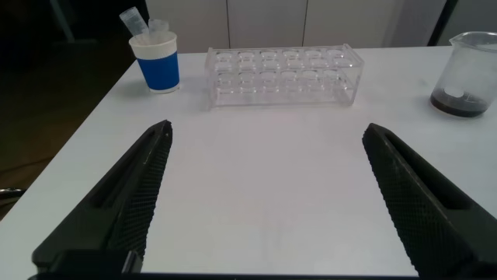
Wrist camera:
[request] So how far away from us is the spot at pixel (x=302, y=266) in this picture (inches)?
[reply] ~8.7 in.
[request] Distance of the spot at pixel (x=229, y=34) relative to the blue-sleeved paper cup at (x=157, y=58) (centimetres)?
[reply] ~102.7 cm.
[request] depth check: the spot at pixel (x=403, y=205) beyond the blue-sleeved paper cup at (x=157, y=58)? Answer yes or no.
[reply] No.
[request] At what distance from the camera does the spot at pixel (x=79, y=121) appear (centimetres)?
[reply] ~173.8 cm.
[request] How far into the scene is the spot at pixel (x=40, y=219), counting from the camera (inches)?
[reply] ~10.5 in.
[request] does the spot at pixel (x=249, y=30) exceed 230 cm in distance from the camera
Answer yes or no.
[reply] No.
